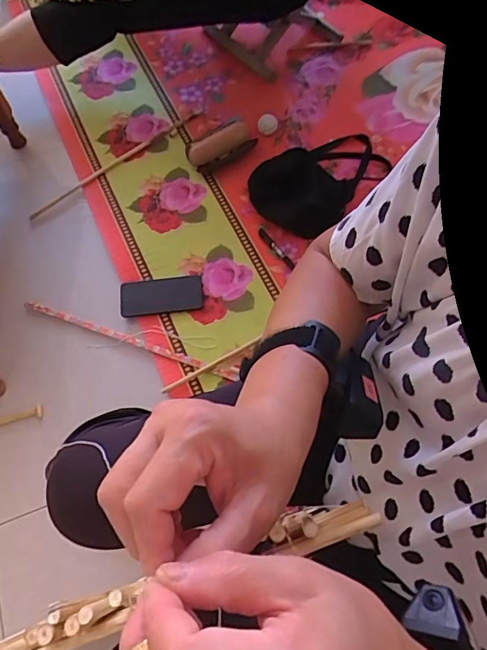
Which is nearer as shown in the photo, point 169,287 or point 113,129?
point 169,287

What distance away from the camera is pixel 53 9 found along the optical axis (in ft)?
3.278

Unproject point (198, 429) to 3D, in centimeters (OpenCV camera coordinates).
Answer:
(-2.1, 4.8, 21.7)

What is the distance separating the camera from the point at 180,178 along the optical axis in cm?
106.4

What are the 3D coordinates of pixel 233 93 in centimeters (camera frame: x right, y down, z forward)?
(-2.5, -58.5, 118.6)

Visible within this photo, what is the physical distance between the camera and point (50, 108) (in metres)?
1.140

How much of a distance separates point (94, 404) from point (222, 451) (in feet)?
2.411

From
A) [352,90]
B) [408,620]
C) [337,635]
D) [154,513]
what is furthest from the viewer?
[352,90]

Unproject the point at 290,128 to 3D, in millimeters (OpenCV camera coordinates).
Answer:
(114, -473, 1133)

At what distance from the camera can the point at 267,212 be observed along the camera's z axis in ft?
3.193

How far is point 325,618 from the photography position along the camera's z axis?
16.6cm

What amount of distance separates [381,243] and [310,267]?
0.078 meters

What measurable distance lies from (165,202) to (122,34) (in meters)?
0.411

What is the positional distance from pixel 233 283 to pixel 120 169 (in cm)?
39.2

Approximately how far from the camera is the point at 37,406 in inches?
35.04

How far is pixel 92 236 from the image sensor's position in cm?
118.4

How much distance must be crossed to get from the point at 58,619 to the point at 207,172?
36.60 inches

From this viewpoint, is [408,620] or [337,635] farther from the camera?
[408,620]

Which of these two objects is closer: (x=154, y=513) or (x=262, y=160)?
(x=154, y=513)

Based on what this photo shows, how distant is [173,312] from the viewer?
935 mm

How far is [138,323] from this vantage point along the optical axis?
0.931 m

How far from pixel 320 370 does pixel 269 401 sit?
0.061 metres

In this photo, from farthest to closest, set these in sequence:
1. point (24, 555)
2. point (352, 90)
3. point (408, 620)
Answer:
point (352, 90), point (24, 555), point (408, 620)
